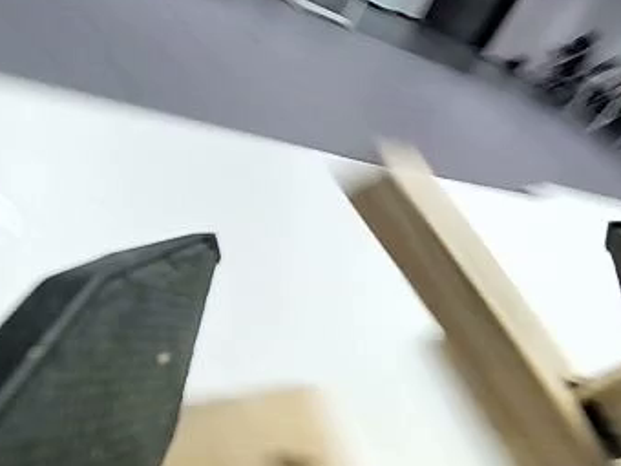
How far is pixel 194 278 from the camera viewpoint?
8.9cm

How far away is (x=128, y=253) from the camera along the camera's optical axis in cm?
7.8

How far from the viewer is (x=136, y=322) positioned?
0.069 meters

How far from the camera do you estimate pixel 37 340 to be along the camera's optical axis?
5.5 cm

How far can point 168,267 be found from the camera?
0.265ft

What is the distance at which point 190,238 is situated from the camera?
93 mm

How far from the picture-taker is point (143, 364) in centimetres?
7.2

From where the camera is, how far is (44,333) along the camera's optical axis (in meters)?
0.056

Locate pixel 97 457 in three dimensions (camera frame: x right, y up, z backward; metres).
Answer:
(-0.022, -0.024, -0.062)

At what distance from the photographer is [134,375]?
0.069 meters
